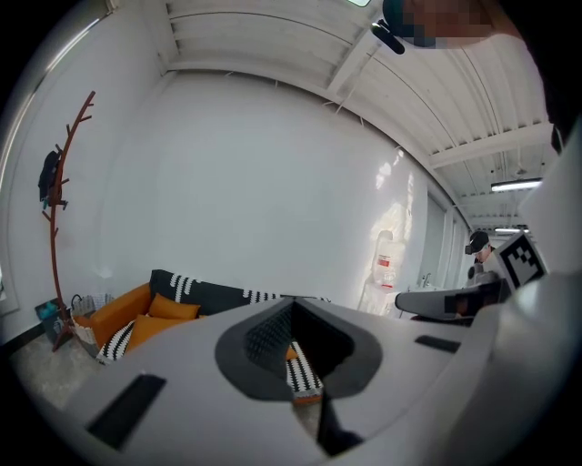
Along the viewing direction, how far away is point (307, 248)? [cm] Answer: 113.1 centimeters.
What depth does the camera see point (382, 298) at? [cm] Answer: 102.4 centimeters.
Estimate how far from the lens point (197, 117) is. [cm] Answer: 85.2 centimeters.
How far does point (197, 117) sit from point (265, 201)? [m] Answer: 1.005 meters.
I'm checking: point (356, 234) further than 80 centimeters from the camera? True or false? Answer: True.
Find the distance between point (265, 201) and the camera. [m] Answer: 1.038 meters.
